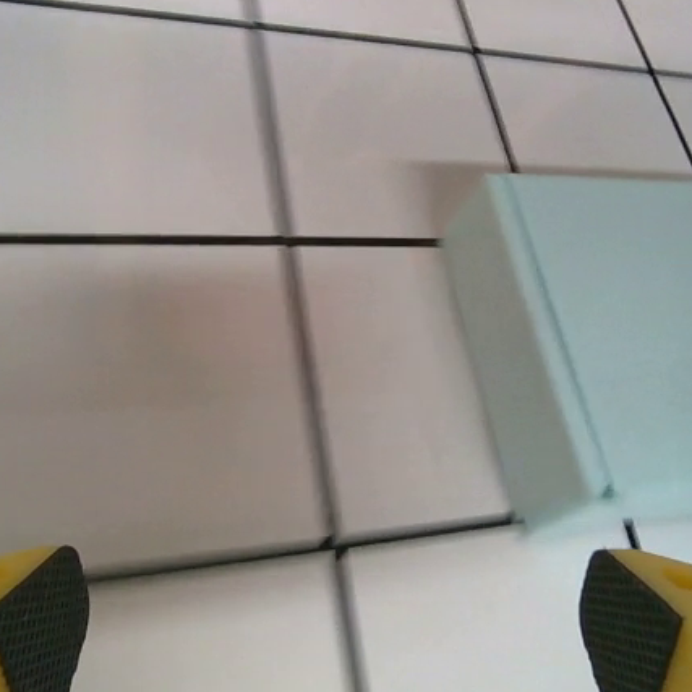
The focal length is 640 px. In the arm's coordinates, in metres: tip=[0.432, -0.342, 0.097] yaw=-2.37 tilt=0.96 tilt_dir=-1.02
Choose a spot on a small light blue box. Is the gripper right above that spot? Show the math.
Small light blue box: at (655, 326)
Going straight down, the gripper lands at: (237, 615)
Gap right in the image ≈ 0.111 m
Gap up in the image ≈ 0.079 m
Image right, in the arm's axes = (cos(yaw), sin(yaw)) = (cos(-2.37), sin(-2.37)) = (-0.717, -0.697)
Image up, in the arm's axes = (-sin(yaw), cos(yaw)) = (0.697, -0.717)
Move = gap right × image right + gap up × image up = 0.111 × (-0.717, -0.697) + 0.079 × (0.697, -0.717) = (-0.025, -0.134) m
Target = tip + move = (0.432, -0.342) + (-0.025, -0.134) = (0.407, -0.476) m
Distance to move = √((-0.025)² + (-0.134)²) = 0.136 m
Lined up (within 0.02 m)? 0.136 ≥ 0.02, so no
